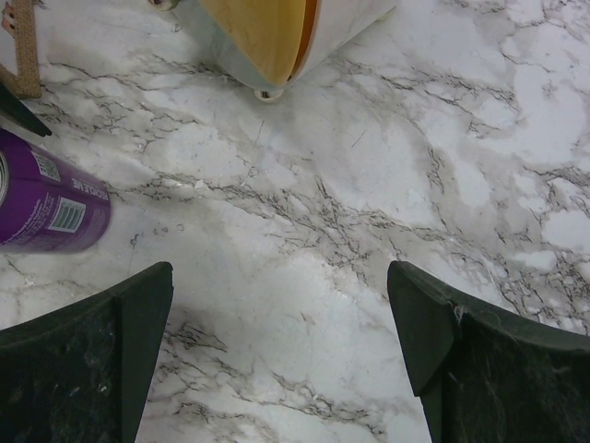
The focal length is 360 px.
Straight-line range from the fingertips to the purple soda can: 139 mm.
